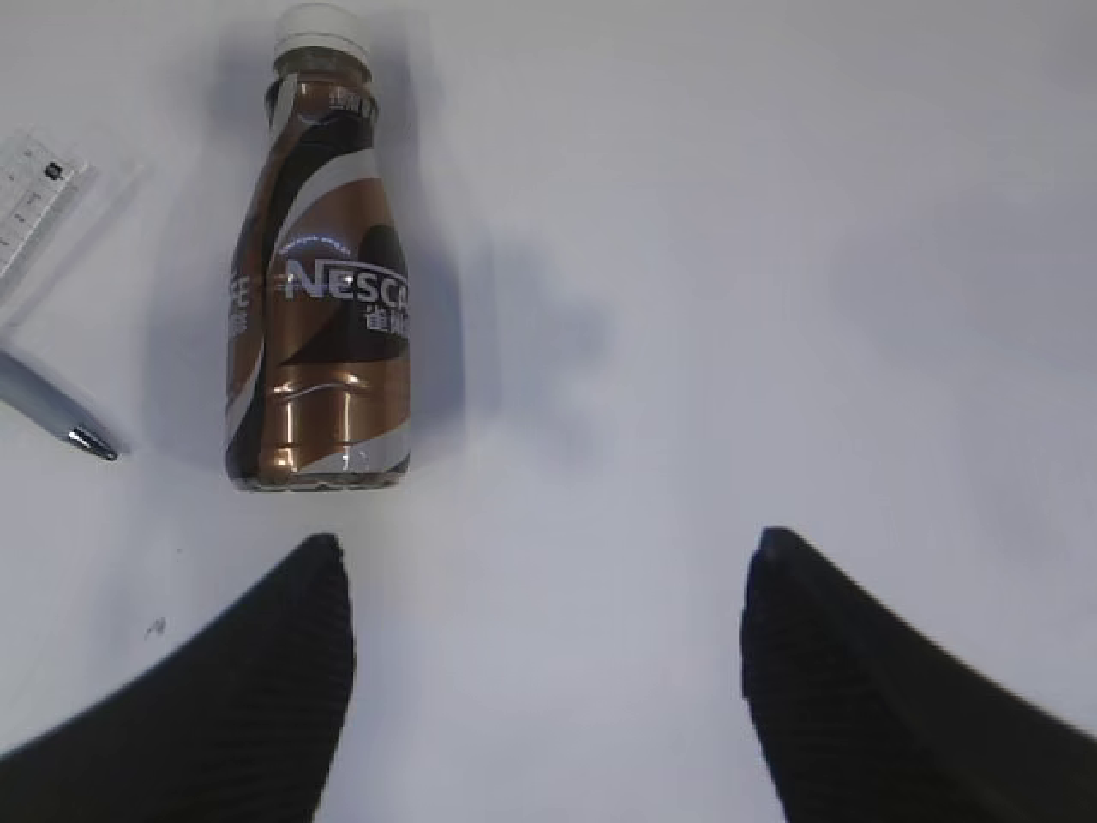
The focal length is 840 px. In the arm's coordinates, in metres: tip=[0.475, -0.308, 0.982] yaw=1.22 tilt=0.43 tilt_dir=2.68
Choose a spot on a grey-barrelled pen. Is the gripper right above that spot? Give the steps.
Grey-barrelled pen: pixel (28, 393)
Going straight down, the gripper lands at: (508, 445)
Gap right in the image ≈ -0.167 m
Gap up in the image ≈ 0.020 m
Image right, in the arm's axes = (cos(yaw), sin(yaw)) = (cos(1.22), sin(1.22)) = (0.344, 0.939)
Image up, in the arm's axes = (-sin(yaw), cos(yaw)) = (-0.939, 0.344)
Move = gap right × image right + gap up × image up = -0.167 × (0.344, 0.939) + 0.020 × (-0.939, 0.344) = (-0.076, -0.150) m
Goal = tip + move = (0.475, -0.308) + (-0.076, -0.150) = (0.399, -0.458) m
Distance to move = √((-0.076)² + (-0.150)²) = 0.168 m
Lined up (within 0.02 m)? 0.168 ≥ 0.02, so no
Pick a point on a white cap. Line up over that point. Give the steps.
White cap: pixel (333, 33)
Going straight down, the gripper lands at: (508, 445)
Gap right in the image ≈ -0.060 m
Gap up in the image ≈ 0.141 m
Image right, in the arm's axes = (cos(yaw), sin(yaw)) = (cos(1.22), sin(1.22)) = (0.344, 0.939)
Image up, in the arm's axes = (-sin(yaw), cos(yaw)) = (-0.939, 0.344)
Move = gap right × image right + gap up × image up = -0.060 × (0.344, 0.939) + 0.141 × (-0.939, 0.344) = (-0.153, -0.008) m
Goal = tip + move = (0.475, -0.308) + (-0.153, -0.008) = (0.322, -0.316) m
Distance to move = √((-0.153)² + (-0.008)²) = 0.153 m
Lined up before the move (within 0.02 m)? 0.153 ≥ 0.02, so no
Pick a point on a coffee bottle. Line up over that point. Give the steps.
Coffee bottle: pixel (317, 410)
Going straight down, the gripper lands at: (508, 445)
Gap right in the image ≈ -0.059 m
Gap up in the image ≈ 0.015 m
Image right, in the arm's axes = (cos(yaw), sin(yaw)) = (cos(1.22), sin(1.22)) = (0.344, 0.939)
Image up, in the arm's axes = (-sin(yaw), cos(yaw)) = (-0.939, 0.344)
Move = gap right × image right + gap up × image up = -0.059 × (0.344, 0.939) + 0.015 × (-0.939, 0.344) = (-0.034, -0.050) m
Goal = tip + move = (0.475, -0.308) + (-0.034, -0.050) = (0.441, -0.358) m
Distance to move = √((-0.034)² + (-0.050)²) = 0.060 m
Lined up before the move (within 0.02 m)? 0.060 ≥ 0.02, so no
